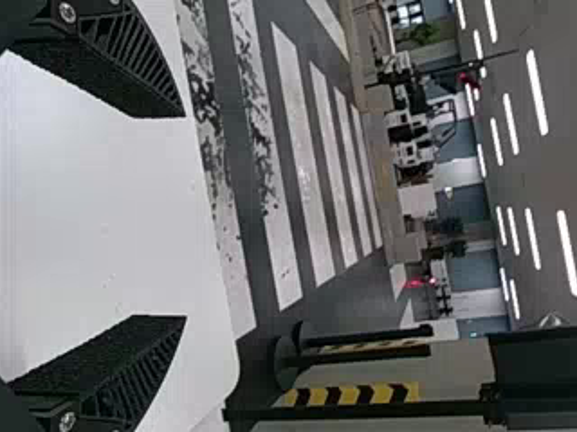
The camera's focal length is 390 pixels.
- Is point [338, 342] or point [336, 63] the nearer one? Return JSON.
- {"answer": "point [338, 342]"}
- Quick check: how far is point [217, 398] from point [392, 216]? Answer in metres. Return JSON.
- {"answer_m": 6.83}
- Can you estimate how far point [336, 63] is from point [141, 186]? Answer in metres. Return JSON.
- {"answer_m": 5.43}
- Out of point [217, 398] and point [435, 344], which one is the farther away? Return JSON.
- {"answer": "point [435, 344]"}
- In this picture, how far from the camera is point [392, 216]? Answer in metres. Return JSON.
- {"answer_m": 7.09}
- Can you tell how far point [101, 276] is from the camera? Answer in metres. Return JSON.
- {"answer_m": 0.44}
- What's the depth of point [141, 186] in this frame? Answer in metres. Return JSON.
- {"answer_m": 0.51}
